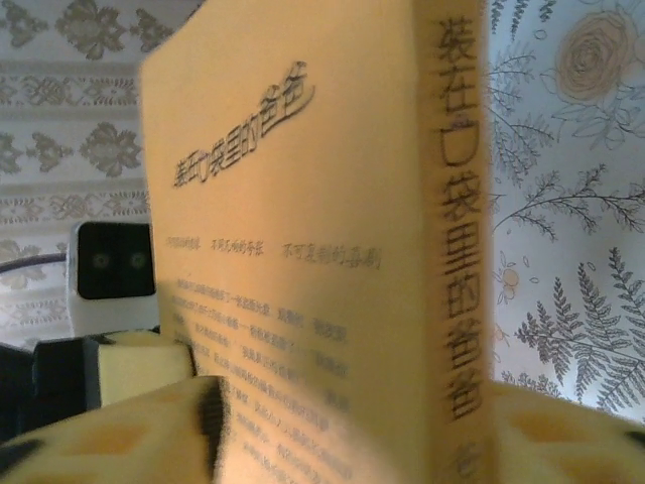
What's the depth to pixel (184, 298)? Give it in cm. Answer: 13.3 cm
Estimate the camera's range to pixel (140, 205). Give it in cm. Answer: 53.5 cm
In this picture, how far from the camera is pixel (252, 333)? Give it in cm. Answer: 9.5 cm
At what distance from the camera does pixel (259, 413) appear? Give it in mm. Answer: 96 mm
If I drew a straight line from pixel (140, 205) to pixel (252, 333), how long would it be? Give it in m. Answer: 0.503 m
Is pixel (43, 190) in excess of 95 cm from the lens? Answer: no
